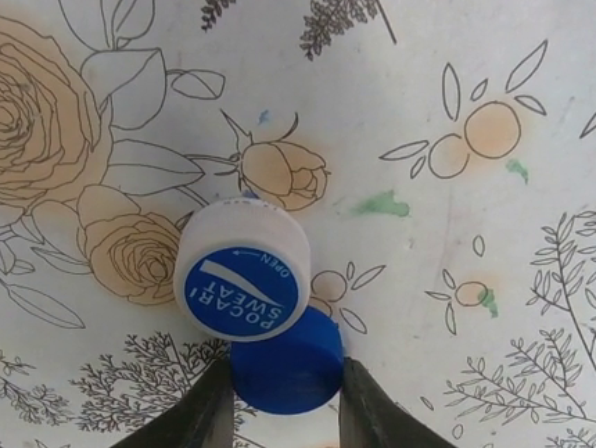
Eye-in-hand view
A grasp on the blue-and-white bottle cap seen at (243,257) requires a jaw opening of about 1.1 in.
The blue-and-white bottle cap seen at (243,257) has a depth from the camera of 4.4 in.
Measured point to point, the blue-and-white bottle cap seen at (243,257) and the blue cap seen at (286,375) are 1.5 in apart.
